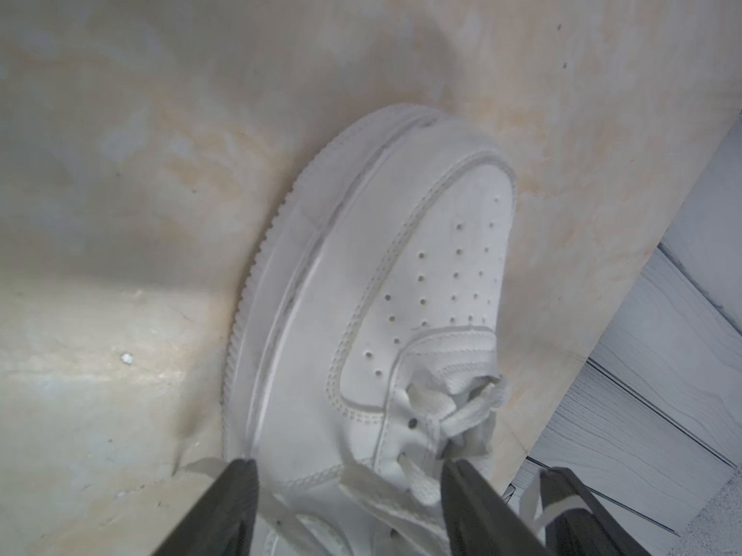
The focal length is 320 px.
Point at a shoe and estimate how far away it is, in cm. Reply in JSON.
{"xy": [363, 392], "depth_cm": 10.5}
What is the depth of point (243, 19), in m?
0.09
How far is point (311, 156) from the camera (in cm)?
12.1
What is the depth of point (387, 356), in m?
0.10
